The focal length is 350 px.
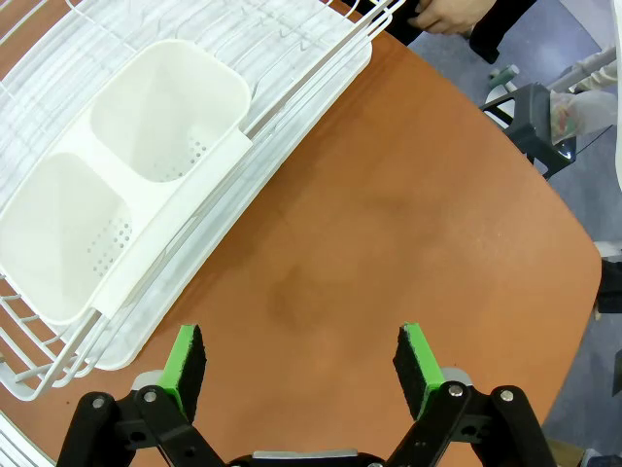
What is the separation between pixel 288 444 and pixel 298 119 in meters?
0.30

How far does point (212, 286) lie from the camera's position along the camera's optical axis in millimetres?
292

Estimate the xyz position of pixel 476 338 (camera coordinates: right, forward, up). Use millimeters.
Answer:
(173, 333, -101)

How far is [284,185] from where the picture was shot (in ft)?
1.03

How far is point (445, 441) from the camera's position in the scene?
0.08 meters

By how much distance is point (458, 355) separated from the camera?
0.33m

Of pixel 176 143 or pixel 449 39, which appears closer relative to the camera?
pixel 176 143

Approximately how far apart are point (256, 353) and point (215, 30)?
1.069ft

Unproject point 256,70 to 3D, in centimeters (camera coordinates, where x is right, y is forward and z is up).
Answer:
(-5.6, 32.1, 17.1)

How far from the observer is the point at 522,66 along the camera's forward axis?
1.40 metres

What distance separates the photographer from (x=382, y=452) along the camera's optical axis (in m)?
0.30

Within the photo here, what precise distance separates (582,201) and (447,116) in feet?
5.22

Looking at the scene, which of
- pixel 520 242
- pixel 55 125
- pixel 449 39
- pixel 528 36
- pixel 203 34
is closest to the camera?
pixel 55 125

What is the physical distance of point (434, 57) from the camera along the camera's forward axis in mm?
1272

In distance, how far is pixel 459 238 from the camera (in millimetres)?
340

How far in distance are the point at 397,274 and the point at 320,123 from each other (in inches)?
6.37

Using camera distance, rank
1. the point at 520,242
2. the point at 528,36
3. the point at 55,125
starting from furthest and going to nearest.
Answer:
the point at 528,36, the point at 520,242, the point at 55,125

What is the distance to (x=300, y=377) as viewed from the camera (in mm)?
297

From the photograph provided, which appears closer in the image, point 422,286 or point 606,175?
point 422,286

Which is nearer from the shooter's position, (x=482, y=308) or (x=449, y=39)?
(x=482, y=308)

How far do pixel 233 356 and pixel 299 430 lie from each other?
9.3 centimetres

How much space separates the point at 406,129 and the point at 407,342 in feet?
0.86

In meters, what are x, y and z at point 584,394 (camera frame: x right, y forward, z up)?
(1.364, 1.259, -0.763)
